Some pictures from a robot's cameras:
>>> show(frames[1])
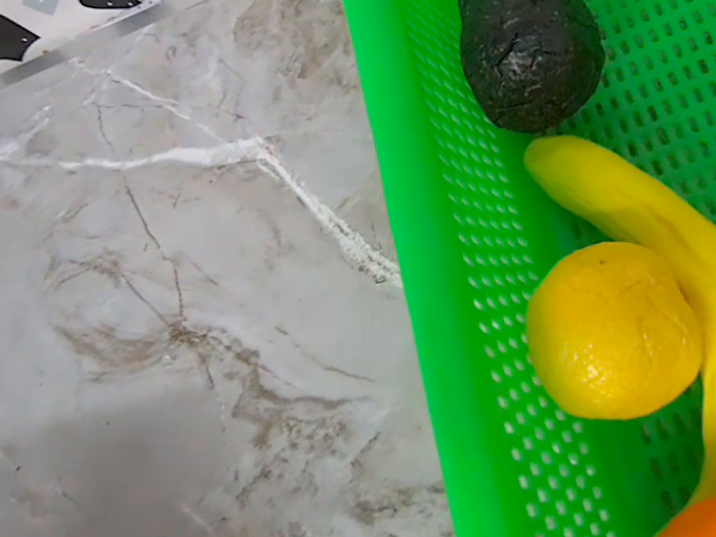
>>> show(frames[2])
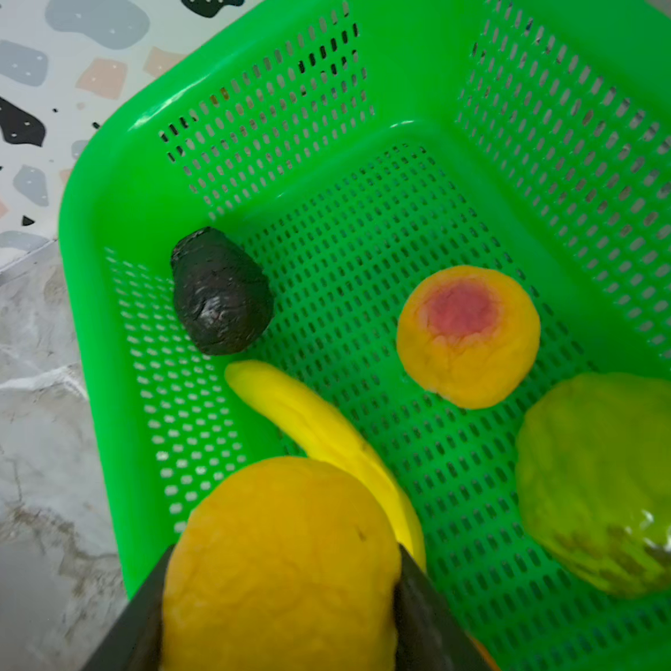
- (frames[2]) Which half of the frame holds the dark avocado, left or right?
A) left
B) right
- A) left
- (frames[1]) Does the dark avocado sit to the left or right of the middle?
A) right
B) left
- A) right
